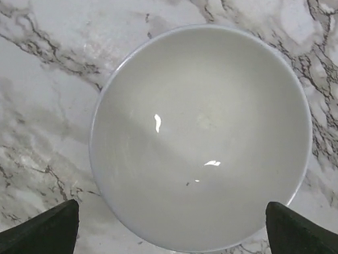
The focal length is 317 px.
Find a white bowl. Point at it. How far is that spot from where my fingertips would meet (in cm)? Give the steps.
Where the fingertips would meet: pixel (171, 209), depth ≈ 14.9 cm
White bowl: pixel (199, 133), depth ≈ 22.8 cm
Forward = object depth − fingertip depth = 22.8 − 14.9 = 7.9 cm
Right of the fingertips ≈ 1.7 cm
Down from the fingertips ≈ -4.5 cm
Distance = √(forward² + right² + down²) = √(7.9² + 1.7² + (-4.5)²) = 9.2 cm
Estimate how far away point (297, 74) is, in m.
0.232
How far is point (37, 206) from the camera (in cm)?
21.9
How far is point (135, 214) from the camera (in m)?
0.174
